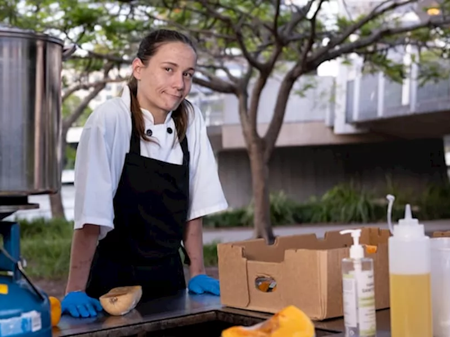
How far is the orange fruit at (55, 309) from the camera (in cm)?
196.6
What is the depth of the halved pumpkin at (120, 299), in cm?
214.1
